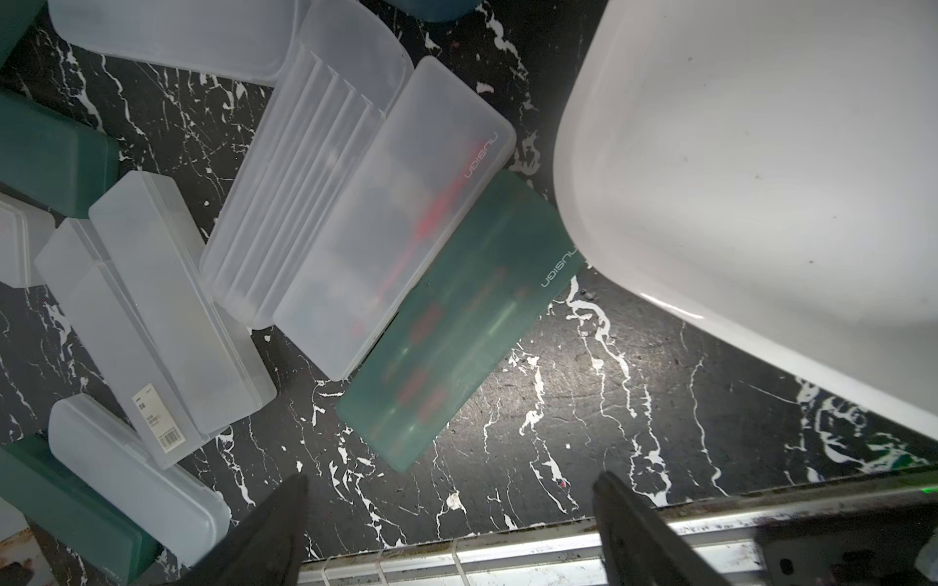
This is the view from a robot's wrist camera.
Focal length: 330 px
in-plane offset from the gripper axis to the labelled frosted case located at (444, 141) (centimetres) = 0.8 to the left, then 7.8 up
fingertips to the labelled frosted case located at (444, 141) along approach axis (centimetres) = 15.1
